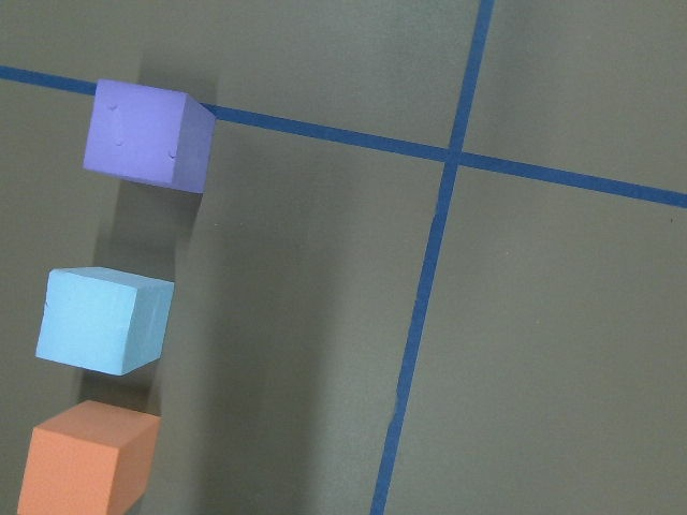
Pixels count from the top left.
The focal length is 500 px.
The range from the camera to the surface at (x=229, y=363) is 383 millimetres.
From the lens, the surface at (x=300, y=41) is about 378 millimetres away.
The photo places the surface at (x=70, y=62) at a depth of 388 millimetres.
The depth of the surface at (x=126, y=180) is 386 millimetres.
